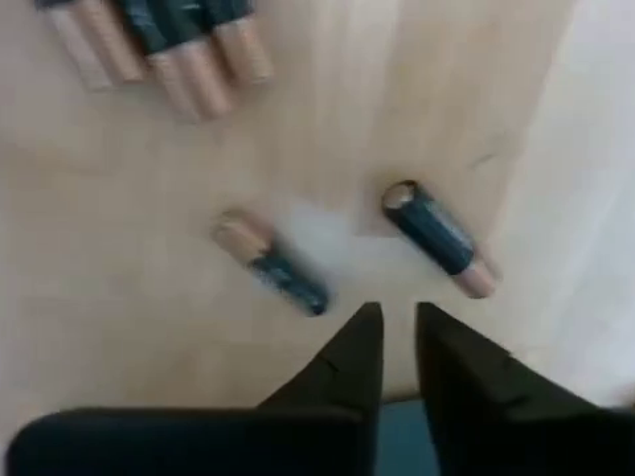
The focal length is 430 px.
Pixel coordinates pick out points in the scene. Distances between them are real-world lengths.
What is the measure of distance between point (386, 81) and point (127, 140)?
0.067 m

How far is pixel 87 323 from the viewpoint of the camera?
13.6 centimetres

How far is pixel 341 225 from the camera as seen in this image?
131mm

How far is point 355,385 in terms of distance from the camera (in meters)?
0.063

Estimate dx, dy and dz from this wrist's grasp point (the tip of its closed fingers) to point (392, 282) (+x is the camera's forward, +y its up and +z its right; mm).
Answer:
(38, 4, 5)

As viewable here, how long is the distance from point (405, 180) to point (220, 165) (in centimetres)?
5.3

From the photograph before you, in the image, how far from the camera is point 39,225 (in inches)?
4.64

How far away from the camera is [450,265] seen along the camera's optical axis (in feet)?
0.439

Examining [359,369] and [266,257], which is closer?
[359,369]

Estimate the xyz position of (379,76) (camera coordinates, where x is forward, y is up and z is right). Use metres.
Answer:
(0.110, 0.042, 0.016)

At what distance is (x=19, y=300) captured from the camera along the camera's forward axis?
0.420ft

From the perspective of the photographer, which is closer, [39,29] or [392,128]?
[39,29]

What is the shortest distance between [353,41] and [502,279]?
0.099 m

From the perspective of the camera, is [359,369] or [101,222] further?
[101,222]

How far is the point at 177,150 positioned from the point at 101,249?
1.45 inches

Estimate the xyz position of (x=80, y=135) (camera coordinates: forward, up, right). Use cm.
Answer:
(10.8, 2.5, -5.7)

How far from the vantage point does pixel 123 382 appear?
15.0cm

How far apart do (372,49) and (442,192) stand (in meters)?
0.048

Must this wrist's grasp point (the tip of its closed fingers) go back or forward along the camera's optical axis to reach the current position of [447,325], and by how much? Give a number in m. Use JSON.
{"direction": "back", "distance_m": 0.021}

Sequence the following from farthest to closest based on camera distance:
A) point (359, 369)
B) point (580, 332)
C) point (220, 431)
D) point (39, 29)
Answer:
1. point (580, 332)
2. point (39, 29)
3. point (359, 369)
4. point (220, 431)

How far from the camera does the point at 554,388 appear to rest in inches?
2.38

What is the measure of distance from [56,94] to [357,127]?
0.234 feet

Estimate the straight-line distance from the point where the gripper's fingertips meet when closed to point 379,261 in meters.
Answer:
0.035

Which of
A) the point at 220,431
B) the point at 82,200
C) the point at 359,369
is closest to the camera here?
the point at 220,431

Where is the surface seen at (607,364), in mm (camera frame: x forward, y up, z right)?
(191, -61, 139)

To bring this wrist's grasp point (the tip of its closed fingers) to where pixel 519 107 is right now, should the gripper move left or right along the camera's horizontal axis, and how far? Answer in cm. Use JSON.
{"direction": "right", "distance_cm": 3.8}

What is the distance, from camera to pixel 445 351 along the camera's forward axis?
0.075m
